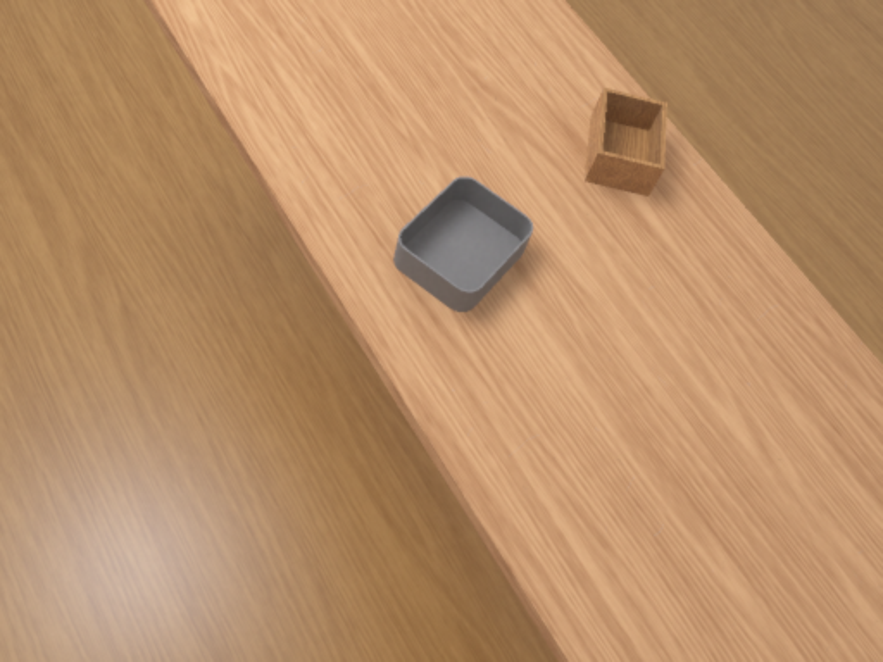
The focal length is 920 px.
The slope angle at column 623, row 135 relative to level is 1 deg.
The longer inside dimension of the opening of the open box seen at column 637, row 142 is 11 cm.
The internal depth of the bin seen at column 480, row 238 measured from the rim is 4 cm.
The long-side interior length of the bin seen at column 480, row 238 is 14 cm.
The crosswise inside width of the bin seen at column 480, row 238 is 11 cm.
